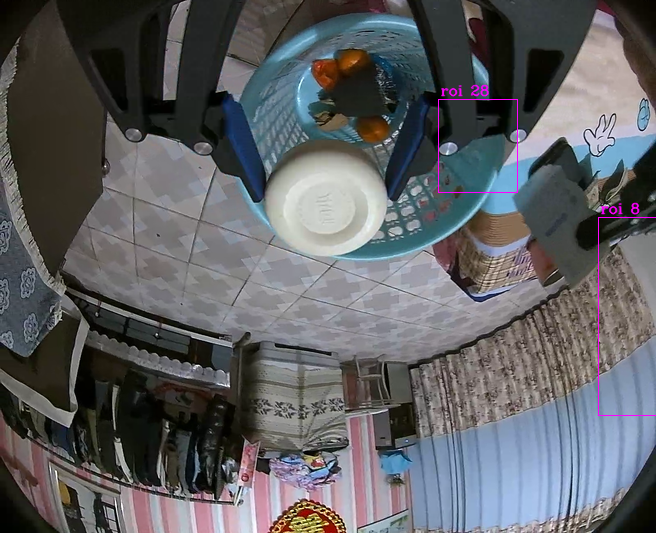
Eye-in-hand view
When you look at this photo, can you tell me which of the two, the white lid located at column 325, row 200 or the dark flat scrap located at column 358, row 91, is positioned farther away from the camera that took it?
the dark flat scrap
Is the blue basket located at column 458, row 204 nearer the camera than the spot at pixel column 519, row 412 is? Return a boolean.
true
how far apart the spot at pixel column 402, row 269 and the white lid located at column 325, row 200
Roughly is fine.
4 ft
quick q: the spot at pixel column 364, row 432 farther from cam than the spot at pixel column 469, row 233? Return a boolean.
true
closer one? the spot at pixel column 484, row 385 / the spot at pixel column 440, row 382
the spot at pixel column 484, row 385
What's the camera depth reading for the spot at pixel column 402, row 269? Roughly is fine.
4 ft
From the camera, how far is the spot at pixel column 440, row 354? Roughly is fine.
9 ft
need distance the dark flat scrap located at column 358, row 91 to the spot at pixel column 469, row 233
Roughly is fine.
1 ft
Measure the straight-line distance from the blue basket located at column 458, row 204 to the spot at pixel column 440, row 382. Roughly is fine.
9 ft
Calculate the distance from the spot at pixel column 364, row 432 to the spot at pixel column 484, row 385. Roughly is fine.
4 ft
